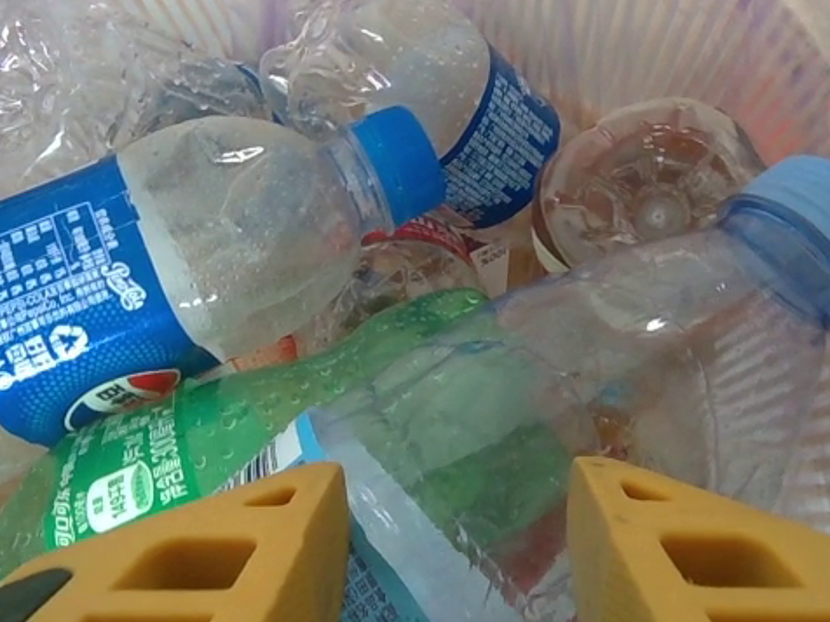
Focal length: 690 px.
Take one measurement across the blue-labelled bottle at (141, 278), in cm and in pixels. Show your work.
True span ~ 5.2 cm
Endpoints: (94, 164), (182, 377)
Span in pixels = sqrt((182 - 94)**2 + (377 - 164)**2) = 230 px
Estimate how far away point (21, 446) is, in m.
0.141
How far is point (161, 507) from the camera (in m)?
0.126
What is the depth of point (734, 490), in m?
0.140
